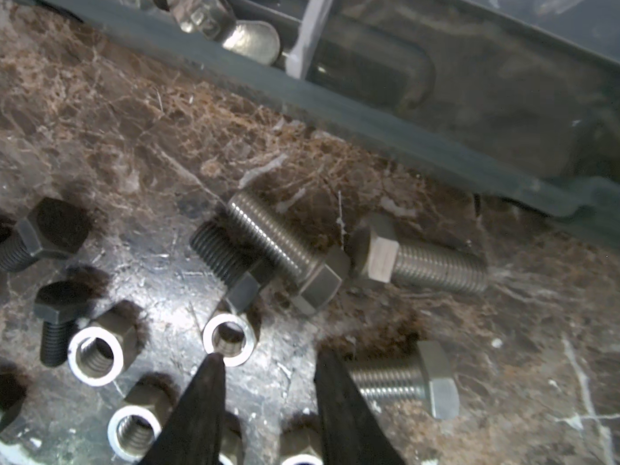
**For an observer opposite the camera and looking at it, does the black screw @ (x=60, y=305) appear to the right of the silver screw @ (x=317, y=270)?**
yes

**The silver screw @ (x=317, y=270) is not as close as the black screw @ (x=60, y=305) to which side edge of the photo, left or right?**
left

